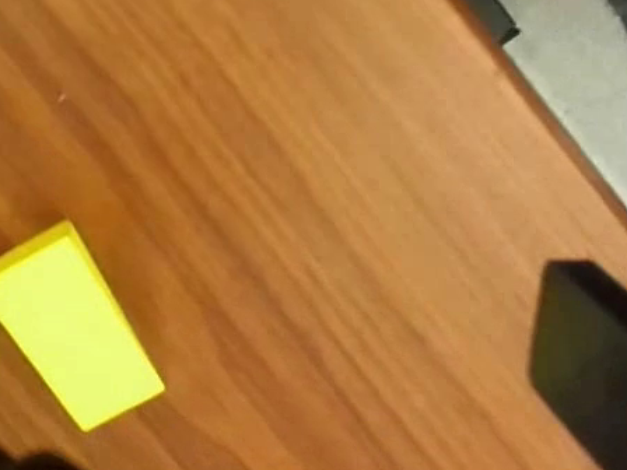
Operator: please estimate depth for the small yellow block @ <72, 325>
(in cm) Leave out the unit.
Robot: 29.2
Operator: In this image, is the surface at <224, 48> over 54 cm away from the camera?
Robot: no
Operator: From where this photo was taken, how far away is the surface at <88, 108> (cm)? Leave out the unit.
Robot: 29.6
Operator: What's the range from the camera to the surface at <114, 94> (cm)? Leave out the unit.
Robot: 29.6
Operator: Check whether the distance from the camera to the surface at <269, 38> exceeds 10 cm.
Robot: yes
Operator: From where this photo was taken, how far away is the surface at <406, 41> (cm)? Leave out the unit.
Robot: 31.1
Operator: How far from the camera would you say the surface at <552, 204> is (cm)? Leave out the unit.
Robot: 32.9
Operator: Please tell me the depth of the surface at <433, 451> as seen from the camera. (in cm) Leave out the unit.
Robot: 33.7
